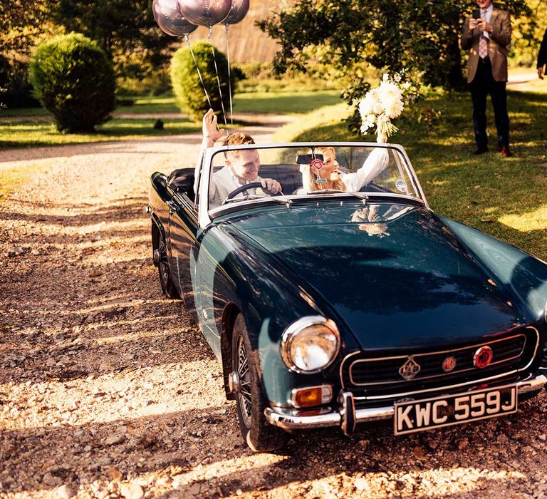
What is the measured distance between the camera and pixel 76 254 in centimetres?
753

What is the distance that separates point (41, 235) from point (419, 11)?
645cm

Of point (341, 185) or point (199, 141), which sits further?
point (199, 141)

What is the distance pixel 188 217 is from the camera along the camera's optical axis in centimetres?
465

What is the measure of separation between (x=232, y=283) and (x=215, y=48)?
1864 centimetres

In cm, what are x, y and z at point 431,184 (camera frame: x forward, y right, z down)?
(980, 232, -95)

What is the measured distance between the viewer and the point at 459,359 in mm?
3119

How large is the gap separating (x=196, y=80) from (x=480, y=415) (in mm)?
19083

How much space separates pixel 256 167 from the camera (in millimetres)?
4641

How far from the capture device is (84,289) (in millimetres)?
6266

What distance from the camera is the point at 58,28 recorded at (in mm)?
30938

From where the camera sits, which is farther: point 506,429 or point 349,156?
point 349,156

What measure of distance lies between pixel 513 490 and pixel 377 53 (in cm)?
960

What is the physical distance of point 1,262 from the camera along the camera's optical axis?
7230 millimetres

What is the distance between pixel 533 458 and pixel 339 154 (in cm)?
237

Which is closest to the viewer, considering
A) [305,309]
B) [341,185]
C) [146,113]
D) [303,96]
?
[305,309]

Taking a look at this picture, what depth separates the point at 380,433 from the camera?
3.61m

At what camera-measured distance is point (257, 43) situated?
41.3m

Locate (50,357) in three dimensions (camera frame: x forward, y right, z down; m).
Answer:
(4.75, -1.59, 0.77)

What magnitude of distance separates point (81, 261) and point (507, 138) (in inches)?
274

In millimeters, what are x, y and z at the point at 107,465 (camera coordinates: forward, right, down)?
(3359, -836, 1091)

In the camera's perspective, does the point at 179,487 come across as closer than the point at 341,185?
Yes

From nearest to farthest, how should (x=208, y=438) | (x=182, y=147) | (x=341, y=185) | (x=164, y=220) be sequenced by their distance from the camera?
(x=208, y=438) < (x=341, y=185) < (x=164, y=220) < (x=182, y=147)
